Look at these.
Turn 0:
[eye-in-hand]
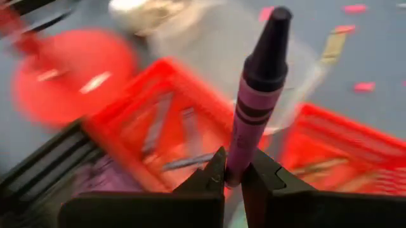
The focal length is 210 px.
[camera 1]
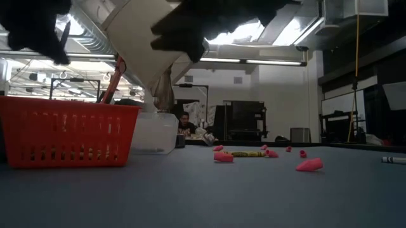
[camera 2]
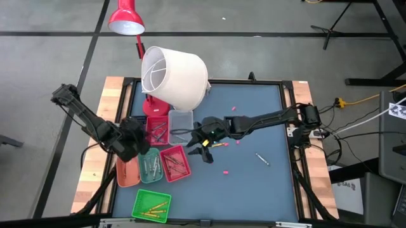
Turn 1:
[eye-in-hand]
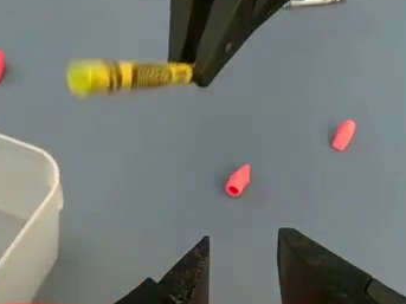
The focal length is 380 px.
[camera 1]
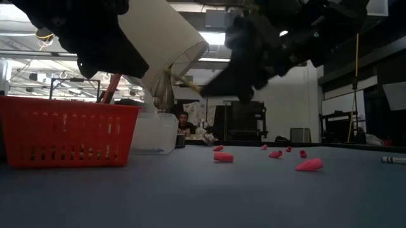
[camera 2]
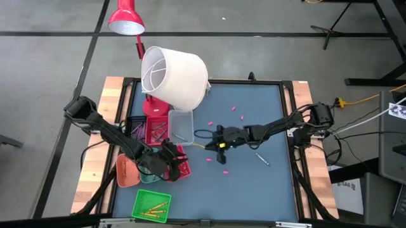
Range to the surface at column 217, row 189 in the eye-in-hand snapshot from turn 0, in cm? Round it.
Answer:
6
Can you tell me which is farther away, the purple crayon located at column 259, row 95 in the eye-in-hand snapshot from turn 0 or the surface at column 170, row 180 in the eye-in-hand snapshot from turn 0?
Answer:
surface at column 170, row 180 in the eye-in-hand snapshot from turn 0
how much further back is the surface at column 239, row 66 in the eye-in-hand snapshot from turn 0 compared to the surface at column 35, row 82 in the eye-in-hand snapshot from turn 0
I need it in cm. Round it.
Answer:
8
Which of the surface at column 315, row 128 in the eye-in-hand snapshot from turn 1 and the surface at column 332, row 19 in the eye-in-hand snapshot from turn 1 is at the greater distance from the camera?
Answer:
surface at column 332, row 19 in the eye-in-hand snapshot from turn 1
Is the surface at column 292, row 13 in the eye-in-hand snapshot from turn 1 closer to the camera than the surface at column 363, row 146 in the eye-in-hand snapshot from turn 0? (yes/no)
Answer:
No.
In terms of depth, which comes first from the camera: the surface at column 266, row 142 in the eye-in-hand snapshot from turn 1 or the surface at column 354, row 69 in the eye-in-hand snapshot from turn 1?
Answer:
surface at column 266, row 142 in the eye-in-hand snapshot from turn 1
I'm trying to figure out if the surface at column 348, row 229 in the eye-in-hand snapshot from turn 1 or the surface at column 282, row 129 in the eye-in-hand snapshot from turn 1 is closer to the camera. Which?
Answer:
surface at column 348, row 229 in the eye-in-hand snapshot from turn 1
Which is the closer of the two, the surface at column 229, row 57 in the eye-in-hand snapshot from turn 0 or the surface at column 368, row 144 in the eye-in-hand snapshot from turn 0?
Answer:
surface at column 368, row 144 in the eye-in-hand snapshot from turn 0
